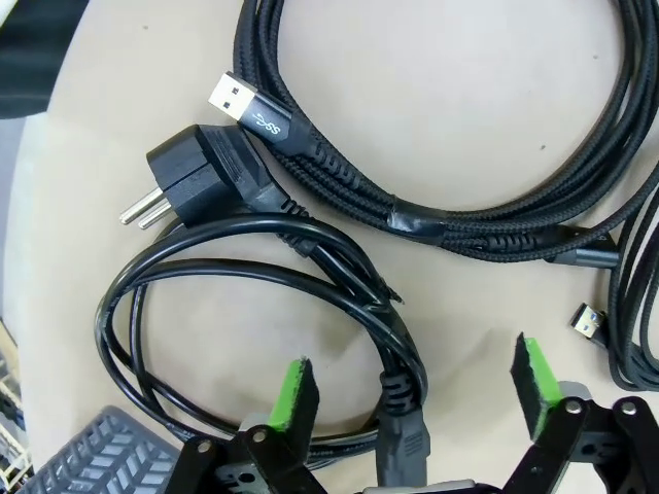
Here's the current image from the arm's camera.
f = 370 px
Please report the distance between the lens and the spot at <485, 196>.
(a) 132 mm
(b) 70 mm
-> a
Looking at this photo, what's the depth of the spot at <408, 376>?
(a) 67 mm
(b) 138 mm
-> b
Compare the depth of the spot at <522, 28> and the spot at <122, 67>; which is closer to the camera?
(a) the spot at <122, 67>
(b) the spot at <522, 28>
-> b
What's the range from the camera to the spot at <85, 177>?
(a) 222 mm
(b) 158 mm
(c) 113 mm
(d) 81 mm
-> b
Is it more than 58 mm from the camera to the spot at <336, 215>?
(a) Yes
(b) No
-> a
If you stretched a string from the spot at <122, 67> straight to the spot at <485, 196>, how long would it be?
(a) 92 mm
(b) 166 mm
-> b
Say how far the spot at <522, 28> is from the spot at <44, 112>.
(a) 65 mm
(b) 123 mm
(c) 232 mm
(d) 437 mm
-> c
